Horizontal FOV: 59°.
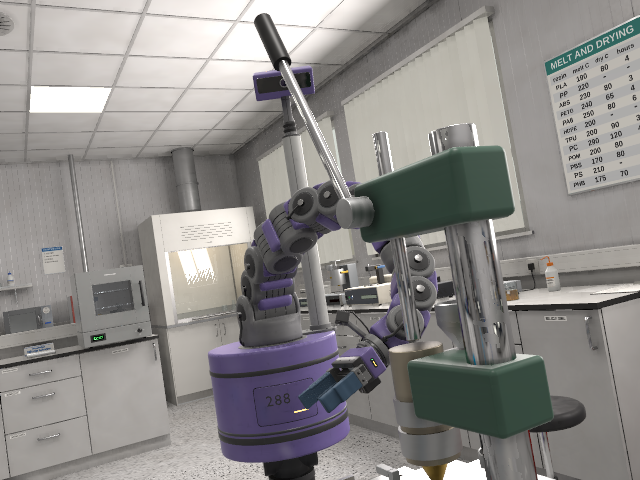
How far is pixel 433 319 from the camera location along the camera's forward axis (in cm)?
331.2

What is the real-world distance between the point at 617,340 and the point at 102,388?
362.2 centimetres

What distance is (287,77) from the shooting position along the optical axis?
917 millimetres

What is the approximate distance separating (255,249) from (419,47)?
10.595 ft

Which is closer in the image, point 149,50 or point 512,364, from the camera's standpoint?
point 512,364

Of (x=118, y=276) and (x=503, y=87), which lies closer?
(x=503, y=87)

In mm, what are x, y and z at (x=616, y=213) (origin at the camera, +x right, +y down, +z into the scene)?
(1550, -138, 2952)

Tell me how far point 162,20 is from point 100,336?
2.325 m

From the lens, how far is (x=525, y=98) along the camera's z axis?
11.054 feet

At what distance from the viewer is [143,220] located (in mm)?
6941

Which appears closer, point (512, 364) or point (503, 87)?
point (512, 364)

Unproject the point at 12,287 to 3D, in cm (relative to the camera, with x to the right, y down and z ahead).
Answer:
(-327.4, 50.6, 601.3)

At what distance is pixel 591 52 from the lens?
9.705 feet

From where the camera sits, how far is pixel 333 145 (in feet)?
17.338

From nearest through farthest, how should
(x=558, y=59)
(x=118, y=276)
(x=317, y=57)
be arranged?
(x=558, y=59) < (x=118, y=276) < (x=317, y=57)

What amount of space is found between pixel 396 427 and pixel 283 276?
9.133 ft

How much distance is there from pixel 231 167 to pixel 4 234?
9.214 ft

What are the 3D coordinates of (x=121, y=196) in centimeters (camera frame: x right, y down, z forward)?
(-240.9, -52.8, 685.3)

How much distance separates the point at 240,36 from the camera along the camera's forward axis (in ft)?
13.259

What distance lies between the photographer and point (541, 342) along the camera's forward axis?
2644 millimetres

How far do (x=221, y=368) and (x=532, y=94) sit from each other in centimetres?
271.6

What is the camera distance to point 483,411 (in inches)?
25.73

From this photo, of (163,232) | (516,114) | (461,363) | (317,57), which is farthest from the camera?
(163,232)
